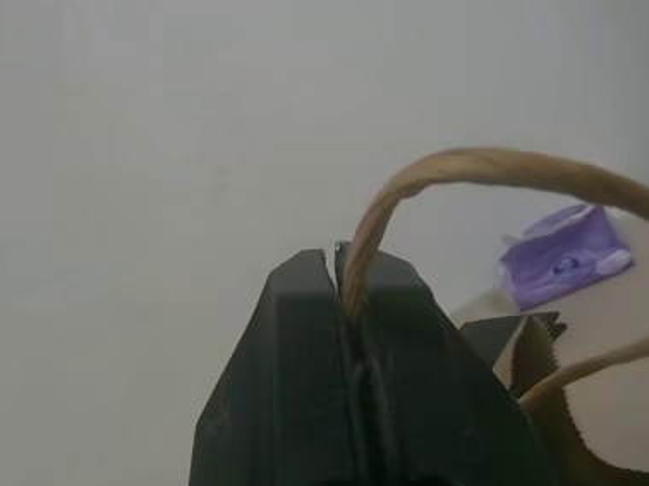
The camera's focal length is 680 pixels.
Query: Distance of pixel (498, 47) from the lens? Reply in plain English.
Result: The depth of pixel (498, 47) is 86.4 centimetres.
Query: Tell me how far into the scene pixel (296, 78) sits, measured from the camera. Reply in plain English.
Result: Seen from the camera, pixel (296, 78) lies at a depth of 77.4 centimetres.
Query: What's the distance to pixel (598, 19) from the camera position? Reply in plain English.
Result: The depth of pixel (598, 19) is 93.9 centimetres.
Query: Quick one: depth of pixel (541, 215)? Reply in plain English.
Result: Pixel (541, 215) sits 86.5 centimetres from the camera.
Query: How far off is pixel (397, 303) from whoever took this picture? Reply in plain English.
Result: Pixel (397, 303) is at a depth of 7.3 centimetres.
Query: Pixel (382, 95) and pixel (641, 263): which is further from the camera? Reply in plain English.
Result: As for pixel (382, 95) and pixel (641, 263), the farther away is pixel (382, 95).
